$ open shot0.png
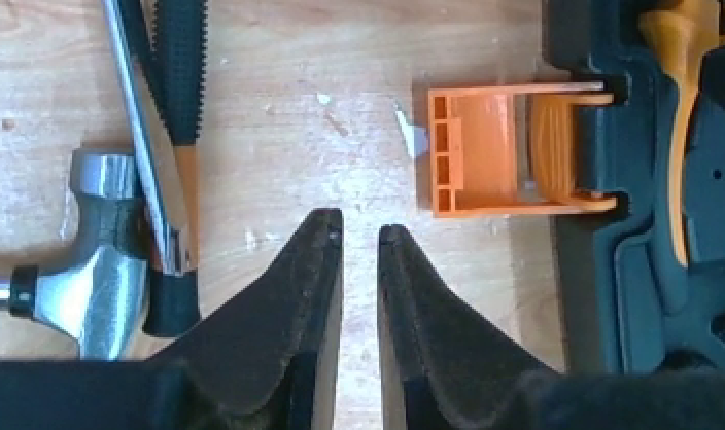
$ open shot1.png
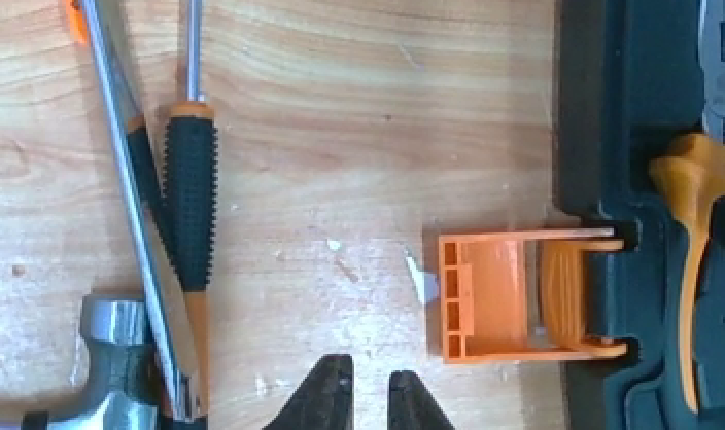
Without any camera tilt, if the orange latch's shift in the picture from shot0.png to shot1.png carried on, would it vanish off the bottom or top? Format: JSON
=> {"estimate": "bottom"}
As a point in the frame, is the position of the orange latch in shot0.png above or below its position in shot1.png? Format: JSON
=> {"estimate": "above"}
